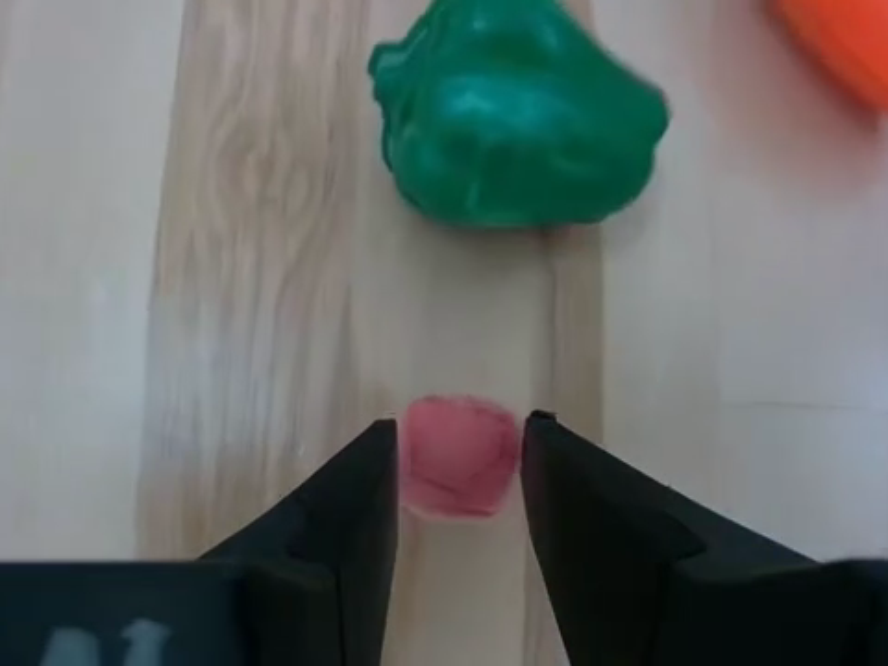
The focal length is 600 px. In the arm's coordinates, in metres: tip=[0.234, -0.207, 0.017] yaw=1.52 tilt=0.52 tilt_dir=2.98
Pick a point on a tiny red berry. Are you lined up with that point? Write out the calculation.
Tiny red berry: at (456, 454)
Going straight down, the gripper lands at: (443, 444)
Error right in the image ≈ 0.002 m
Error up in the image ≈ -0.003 m
Image right, in the arm's axes = (cos(yaw), sin(yaw)) = (cos(1.52), sin(1.52)) = (0.051, 0.999)
Image up, in the arm's axes = (-sin(yaw), cos(yaw)) = (-0.999, 0.051)
Move = error right · image right + error up · image up = 0.002 · (0.051, 0.999) + (-0.003) · (-0.999, 0.051) = (0.003, 0.002) m
Target = tip + move = (0.234, -0.207) + (0.003, 0.002) = (0.237, -0.205) m
Length of the move = √(0.003² + 0.002²) = 0.004 m
Lined up (within 0.02 m)? 0.004 < 0.02, so yes
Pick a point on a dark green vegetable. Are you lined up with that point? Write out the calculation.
Dark green vegetable: at (517, 113)
Going straight down, the gripper lands at: (443, 444)
Error right in the image ≈ 0.009 m
Error up in the image ≈ 0.057 m
Image right, in the arm's axes = (cos(yaw), sin(yaw)) = (cos(1.52), sin(1.52)) = (0.051, 0.999)
Image up, in the arm's axes = (-sin(yaw), cos(yaw)) = (-0.999, 0.051)
Move = error right · image right + error up · image up = 0.009 · (0.051, 0.999) + 0.057 · (-0.999, 0.051) = (-0.056, 0.012) m
Target = tip + move = (0.234, -0.207) + (-0.056, 0.012) = (0.178, -0.195) m
Length of the move = √((-0.056)² + 0.012²) = 0.057 m
Lined up (within 0.02 m)? 0.057 ≥ 0.02, so no
